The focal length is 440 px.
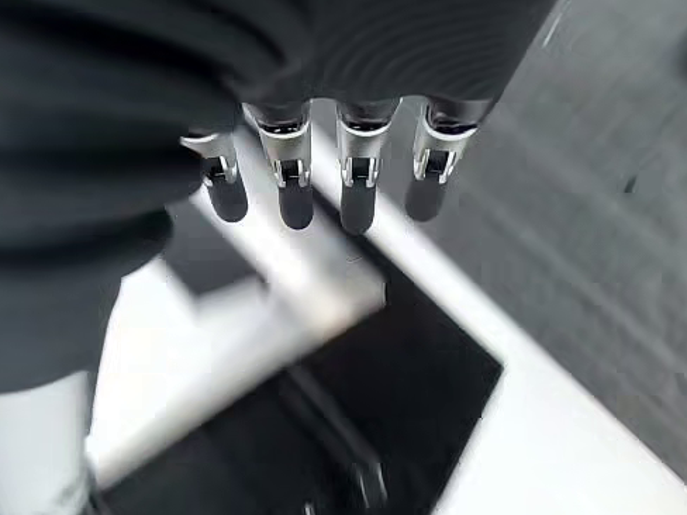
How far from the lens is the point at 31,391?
0.285 feet

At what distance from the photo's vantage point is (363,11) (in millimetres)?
64

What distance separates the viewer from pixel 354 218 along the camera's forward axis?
0.570ft

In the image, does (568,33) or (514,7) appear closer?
(514,7)

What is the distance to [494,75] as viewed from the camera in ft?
0.276

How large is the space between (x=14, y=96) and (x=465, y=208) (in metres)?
0.669

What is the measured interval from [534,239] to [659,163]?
0.162 metres

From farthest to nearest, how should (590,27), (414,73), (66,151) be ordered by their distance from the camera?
1. (590,27)
2. (414,73)
3. (66,151)

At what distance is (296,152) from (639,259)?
0.575 metres

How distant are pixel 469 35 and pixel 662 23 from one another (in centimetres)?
57.7

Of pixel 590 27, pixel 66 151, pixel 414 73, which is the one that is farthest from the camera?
pixel 590 27

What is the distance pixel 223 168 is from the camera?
0.539 ft

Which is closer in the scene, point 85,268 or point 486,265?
point 85,268

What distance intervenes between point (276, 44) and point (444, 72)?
0.033 meters

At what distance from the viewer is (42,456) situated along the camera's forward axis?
0.104 m

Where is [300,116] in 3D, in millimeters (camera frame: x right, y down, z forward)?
(-12, -40, 127)

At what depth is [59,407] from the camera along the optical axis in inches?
3.78

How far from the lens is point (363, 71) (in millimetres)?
77

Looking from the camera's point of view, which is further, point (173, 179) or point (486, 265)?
point (486, 265)

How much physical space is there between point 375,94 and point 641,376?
0.678 meters

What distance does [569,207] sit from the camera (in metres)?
0.599

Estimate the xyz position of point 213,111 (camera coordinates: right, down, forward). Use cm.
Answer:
(-1.8, -2.0, 6.2)

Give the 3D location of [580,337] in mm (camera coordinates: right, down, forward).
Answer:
(333, 113, 635)
